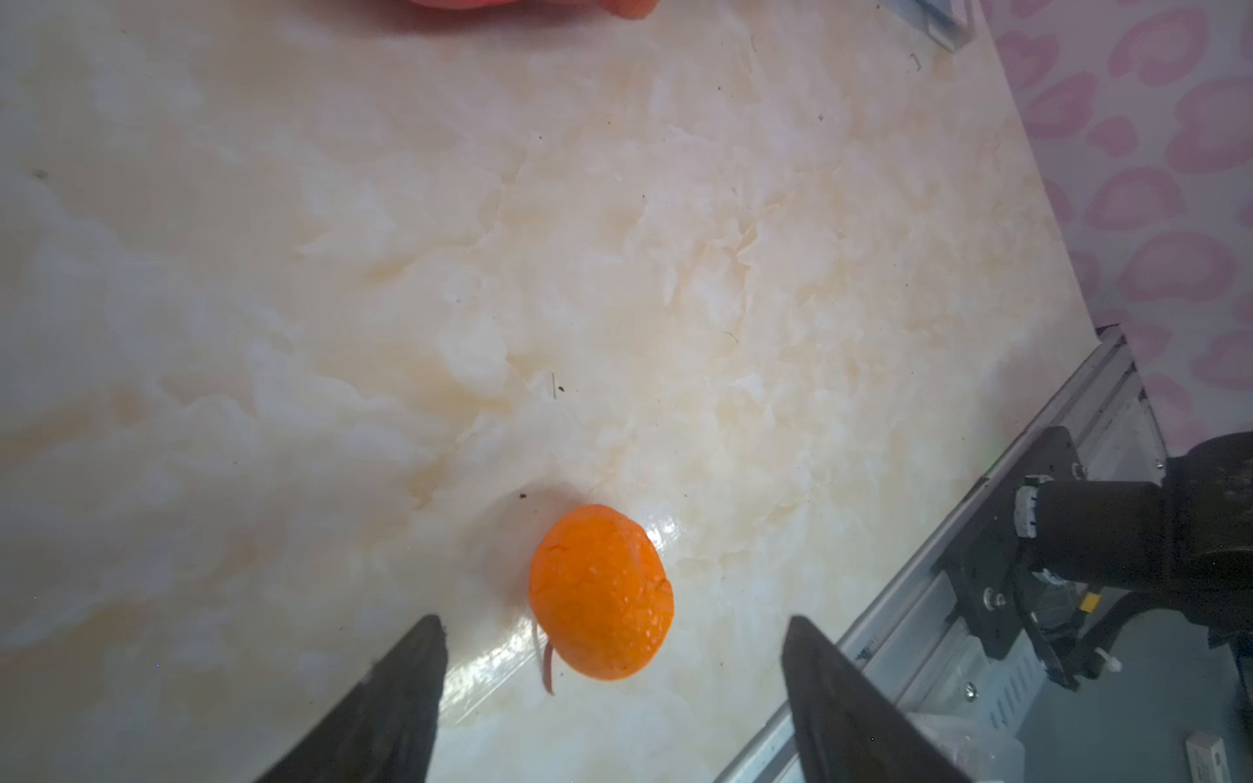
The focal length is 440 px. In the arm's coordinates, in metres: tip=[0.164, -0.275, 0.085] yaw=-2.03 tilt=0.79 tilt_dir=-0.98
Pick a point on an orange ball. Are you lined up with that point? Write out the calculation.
Orange ball: pixel (602, 596)
Going straight down, the gripper lands at: (538, 594)
Offset right in the image ≈ 0.017 m
Offset up in the image ≈ -0.001 m
Image right, in the arm's axes = (cos(yaw), sin(yaw)) = (cos(-2.03), sin(-2.03)) = (-0.443, -0.896)
Image up, in the arm's axes = (-sin(yaw), cos(yaw)) = (0.896, -0.443)
Move = offset right · image right + offset up · image up = 0.017 · (-0.443, -0.896) + (-0.001) · (0.896, -0.443) = (-0.008, -0.015) m
Goal = tip + move = (0.164, -0.275) + (-0.008, -0.015) = (0.156, -0.290) m
Length of the move = √((-0.008)² + (-0.015)²) = 0.017 m
Lined up (within 0.02 m)? 0.017 < 0.02, so yes
